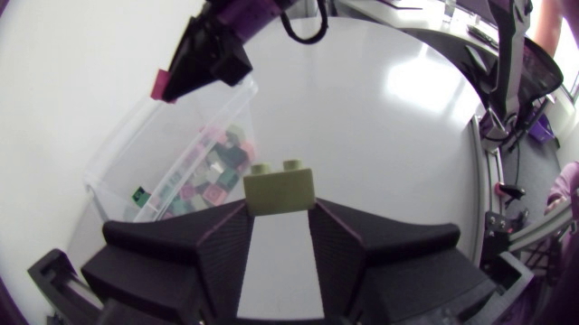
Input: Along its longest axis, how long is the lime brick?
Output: The overall length of the lime brick works out to 3.3 cm.
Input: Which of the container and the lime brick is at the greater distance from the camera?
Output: Measured from the camera, the farther of the container and the lime brick is the container.
